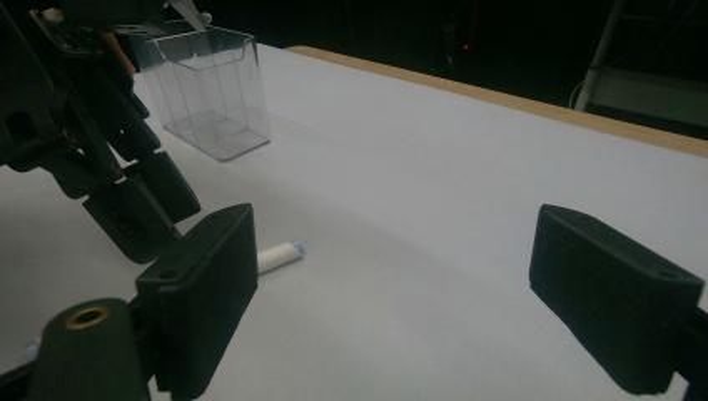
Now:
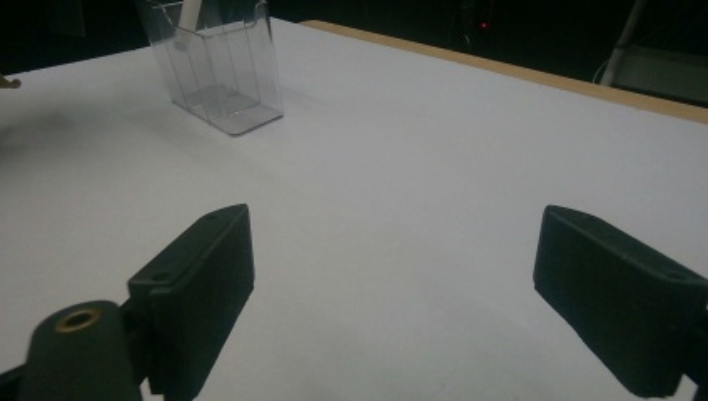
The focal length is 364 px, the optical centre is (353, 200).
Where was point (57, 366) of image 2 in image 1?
on the gripper
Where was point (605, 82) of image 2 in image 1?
[580, 103]
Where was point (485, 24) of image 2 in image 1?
[466, 46]
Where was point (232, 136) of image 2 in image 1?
[221, 161]
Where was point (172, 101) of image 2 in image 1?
[163, 126]
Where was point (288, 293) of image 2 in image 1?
[275, 312]
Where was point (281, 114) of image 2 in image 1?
[269, 139]
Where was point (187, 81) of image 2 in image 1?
[178, 108]
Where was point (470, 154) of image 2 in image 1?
[448, 176]
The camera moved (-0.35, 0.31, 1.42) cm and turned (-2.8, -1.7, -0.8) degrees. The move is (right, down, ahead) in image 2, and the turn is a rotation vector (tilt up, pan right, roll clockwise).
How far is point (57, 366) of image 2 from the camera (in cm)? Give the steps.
Same point in image 1: it moves with the camera, so can't triangulate
Estimated depth ≈ 4.7 cm
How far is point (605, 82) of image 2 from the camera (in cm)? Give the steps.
Same point in image 1: (580, 103)
Lens distortion: small
With the camera's turn undone = (580, 103) rotated by (2.8, 1.7, 0.8) degrees = (600, 85)
Disparity in x = 600 − 605 = -5 px, too small to triangulate
Estimated depth ≈ 146.1 cm
